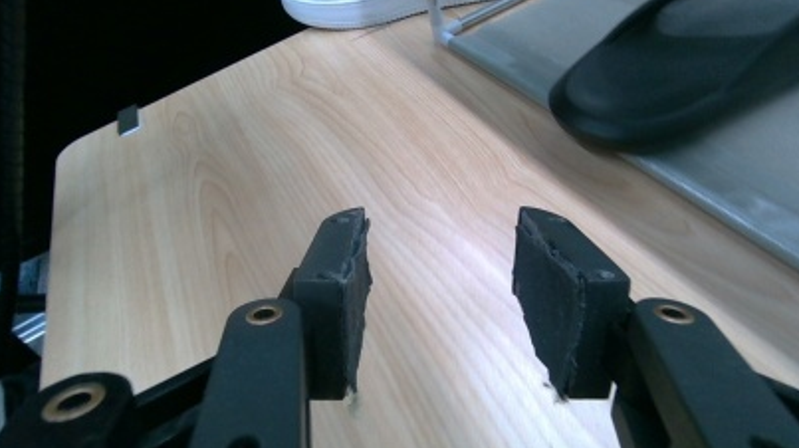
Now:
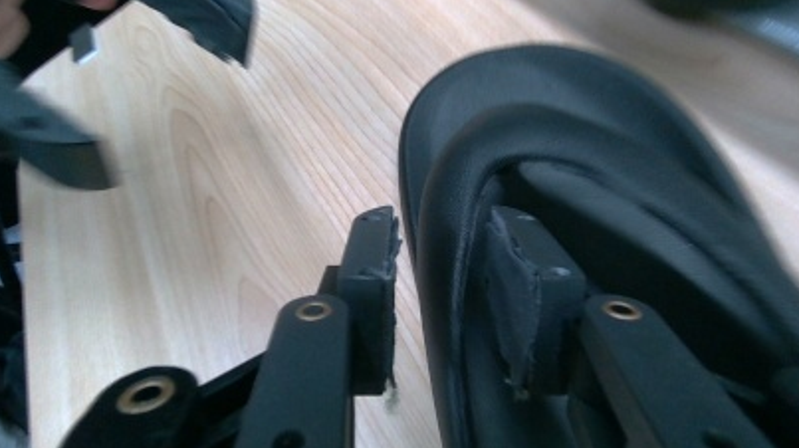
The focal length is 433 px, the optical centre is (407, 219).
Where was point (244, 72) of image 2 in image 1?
[269, 157]
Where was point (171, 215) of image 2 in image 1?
[194, 265]
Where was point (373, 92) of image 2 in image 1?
[374, 183]
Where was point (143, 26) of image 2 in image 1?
[184, 112]
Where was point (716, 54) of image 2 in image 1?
[623, 181]
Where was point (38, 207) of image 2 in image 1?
[69, 249]
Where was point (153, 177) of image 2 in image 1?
[180, 233]
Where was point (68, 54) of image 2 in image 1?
[113, 127]
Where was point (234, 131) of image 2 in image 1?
[256, 203]
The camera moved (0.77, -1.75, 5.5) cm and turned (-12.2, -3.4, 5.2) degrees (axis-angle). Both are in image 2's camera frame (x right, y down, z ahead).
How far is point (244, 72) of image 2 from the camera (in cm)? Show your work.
Match in image 1: (269, 157)
Lens distortion: small
With the camera's turn undone = (269, 157) rotated by (12.2, 3.4, -5.2) degrees = (281, 73)
Disparity in x = 281 − 244 = 37 px
Pixels from centre = 281 − 407 = -126 px
Depth = (focal length × move right − pixels from centre × move ahead) / disparity = (433 × 0.77 − (-126) × 5.5) / 37 = (333.41 − (-693)) / 37 = 1026.41 / 37 = 27.7 cm
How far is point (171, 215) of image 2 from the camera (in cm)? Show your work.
Match in image 1: (194, 265)
Lens distortion: small
With the camera's turn undone = (194, 265) rotated by (12.2, 3.4, -5.2) degrees = (227, 190)
Disparity in x = 227 − 171 = 56 px
Pixels from centre = 227 − 407 = -180 px
Depth = (focal length × move right − pixels from centre × move ahead) / disparity = (433 × 0.77 − (-180) × 5.5) / 56 = (333.41 − (-990)) / 56 = 1323.41 / 56 = 23.6 cm
